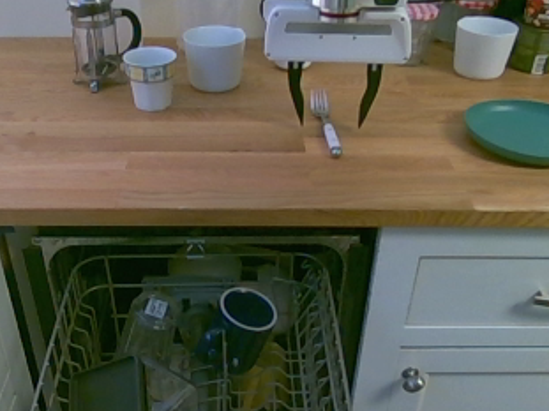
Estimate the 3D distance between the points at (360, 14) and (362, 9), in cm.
0.7
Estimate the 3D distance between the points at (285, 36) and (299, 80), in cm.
6.8
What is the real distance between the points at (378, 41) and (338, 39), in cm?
5.4
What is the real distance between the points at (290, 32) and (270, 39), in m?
0.03
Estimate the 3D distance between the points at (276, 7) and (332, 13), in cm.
7.6
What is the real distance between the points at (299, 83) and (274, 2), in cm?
11.6
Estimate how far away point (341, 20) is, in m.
0.92
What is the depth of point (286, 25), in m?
0.95
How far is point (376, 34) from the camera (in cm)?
93.7
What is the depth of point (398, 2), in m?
0.90
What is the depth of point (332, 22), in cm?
94.0
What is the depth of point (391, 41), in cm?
93.9
